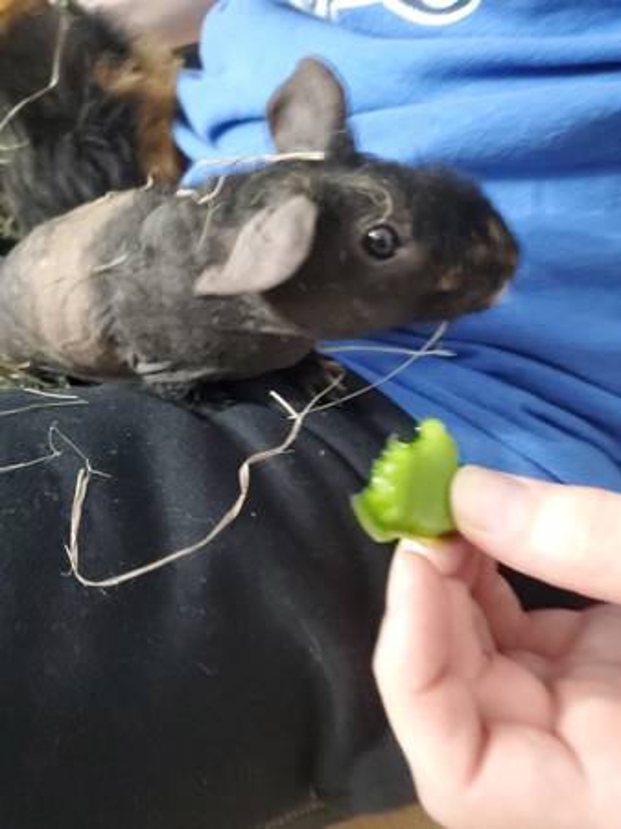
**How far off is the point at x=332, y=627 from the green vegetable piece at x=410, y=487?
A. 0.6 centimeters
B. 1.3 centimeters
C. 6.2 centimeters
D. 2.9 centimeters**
C

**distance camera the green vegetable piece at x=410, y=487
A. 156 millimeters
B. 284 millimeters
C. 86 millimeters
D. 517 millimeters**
B

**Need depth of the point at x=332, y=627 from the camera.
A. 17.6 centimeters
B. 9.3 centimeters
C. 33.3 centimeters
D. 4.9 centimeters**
C

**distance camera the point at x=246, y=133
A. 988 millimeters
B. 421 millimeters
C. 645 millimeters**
B

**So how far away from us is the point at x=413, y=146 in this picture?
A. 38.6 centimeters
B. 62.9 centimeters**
A

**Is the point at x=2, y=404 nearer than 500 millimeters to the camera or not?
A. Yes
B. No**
A

